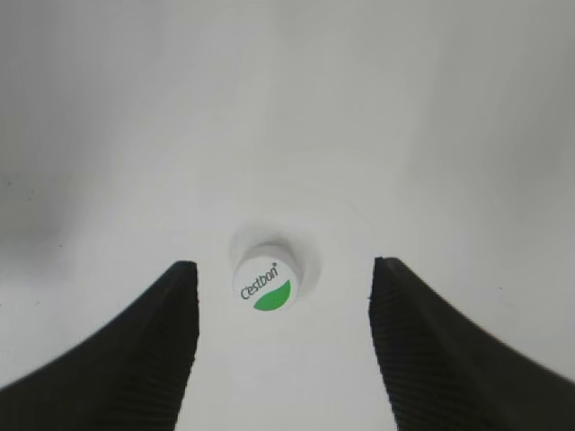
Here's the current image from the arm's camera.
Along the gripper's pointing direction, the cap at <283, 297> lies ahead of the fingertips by 64mm.
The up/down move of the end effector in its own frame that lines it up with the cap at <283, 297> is 50mm down.
